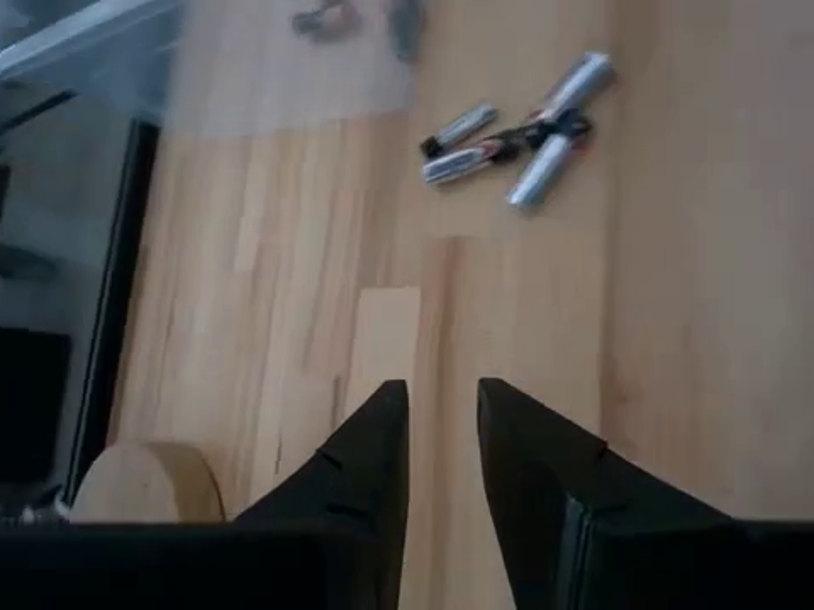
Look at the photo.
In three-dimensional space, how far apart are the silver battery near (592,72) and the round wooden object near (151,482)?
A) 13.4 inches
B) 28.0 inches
A

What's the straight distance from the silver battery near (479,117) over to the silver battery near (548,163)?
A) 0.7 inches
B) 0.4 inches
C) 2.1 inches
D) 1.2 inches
C

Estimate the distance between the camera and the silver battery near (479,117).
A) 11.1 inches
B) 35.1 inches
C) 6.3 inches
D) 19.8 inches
A

